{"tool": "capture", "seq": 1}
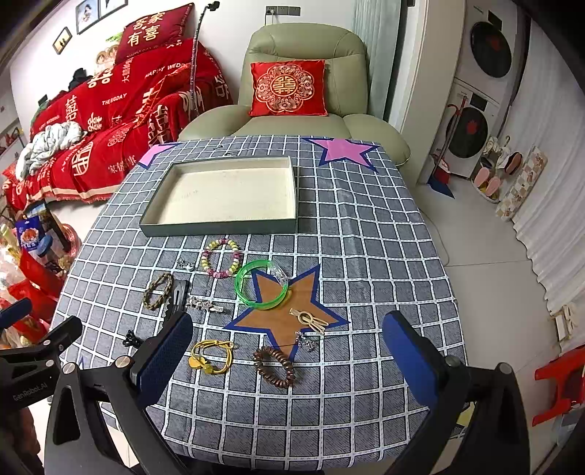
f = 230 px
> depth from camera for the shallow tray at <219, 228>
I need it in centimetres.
36.7 cm
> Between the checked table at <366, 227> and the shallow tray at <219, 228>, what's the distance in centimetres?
26.2 cm
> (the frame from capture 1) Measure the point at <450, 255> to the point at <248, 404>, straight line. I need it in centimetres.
133.4 cm
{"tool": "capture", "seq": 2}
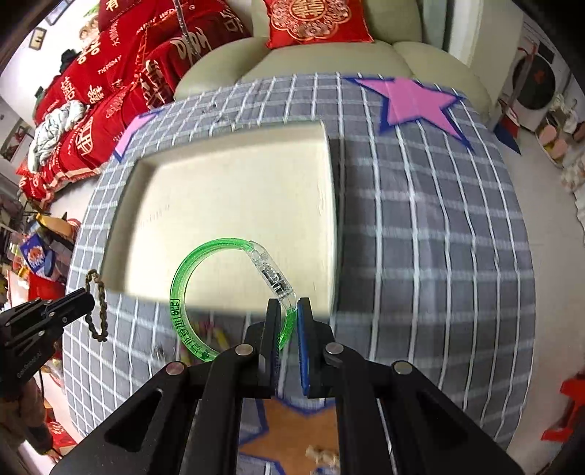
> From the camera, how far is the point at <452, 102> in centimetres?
24.9 cm
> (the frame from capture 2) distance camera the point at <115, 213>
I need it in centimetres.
25.1 cm
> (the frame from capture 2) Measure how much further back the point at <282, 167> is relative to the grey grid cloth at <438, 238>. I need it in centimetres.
5.7 cm
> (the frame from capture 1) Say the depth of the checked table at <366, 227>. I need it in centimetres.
39.8 cm
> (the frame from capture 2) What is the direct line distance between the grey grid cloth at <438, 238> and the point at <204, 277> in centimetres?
25.0 cm
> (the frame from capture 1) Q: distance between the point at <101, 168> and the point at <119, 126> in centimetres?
34.1 cm
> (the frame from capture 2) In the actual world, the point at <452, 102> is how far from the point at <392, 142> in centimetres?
20.2 cm
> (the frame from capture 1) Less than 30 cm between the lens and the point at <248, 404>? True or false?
true
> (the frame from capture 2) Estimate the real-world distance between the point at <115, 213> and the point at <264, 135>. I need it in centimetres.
23.5 cm
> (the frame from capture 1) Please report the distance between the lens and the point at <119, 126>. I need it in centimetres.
105.4 cm
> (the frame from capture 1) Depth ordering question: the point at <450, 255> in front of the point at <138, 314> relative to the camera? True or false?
false
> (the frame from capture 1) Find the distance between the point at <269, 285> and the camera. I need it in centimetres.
32.6 cm
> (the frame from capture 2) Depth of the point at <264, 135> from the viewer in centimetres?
25.3 cm
